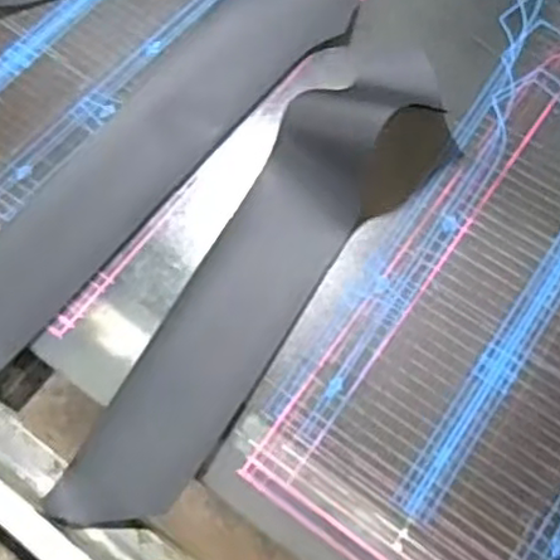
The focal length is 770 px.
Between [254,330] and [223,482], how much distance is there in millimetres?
105

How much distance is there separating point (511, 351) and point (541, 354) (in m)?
0.022

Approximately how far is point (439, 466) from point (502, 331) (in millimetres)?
107

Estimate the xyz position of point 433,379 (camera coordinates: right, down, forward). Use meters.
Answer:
(0.113, 0.070, 0.563)

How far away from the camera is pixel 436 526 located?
20.89 inches

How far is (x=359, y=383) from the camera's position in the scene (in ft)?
1.874

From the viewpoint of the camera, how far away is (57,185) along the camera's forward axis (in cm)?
66.1

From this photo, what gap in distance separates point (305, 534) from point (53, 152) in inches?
14.39

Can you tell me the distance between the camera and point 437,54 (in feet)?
2.148

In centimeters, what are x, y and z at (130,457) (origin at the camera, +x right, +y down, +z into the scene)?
(-9.7, 11.6, 56.8)

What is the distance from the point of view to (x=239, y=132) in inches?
26.05

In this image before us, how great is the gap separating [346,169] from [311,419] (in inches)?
7.58

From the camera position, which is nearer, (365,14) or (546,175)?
(546,175)

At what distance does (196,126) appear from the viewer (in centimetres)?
66.6

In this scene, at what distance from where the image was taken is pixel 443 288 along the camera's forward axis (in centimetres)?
58.6

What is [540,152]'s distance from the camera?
0.613 m

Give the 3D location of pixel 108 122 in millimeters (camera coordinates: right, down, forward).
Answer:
(-143, -136, 675)

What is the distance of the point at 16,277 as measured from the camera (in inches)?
24.80

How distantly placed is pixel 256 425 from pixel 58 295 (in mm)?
182
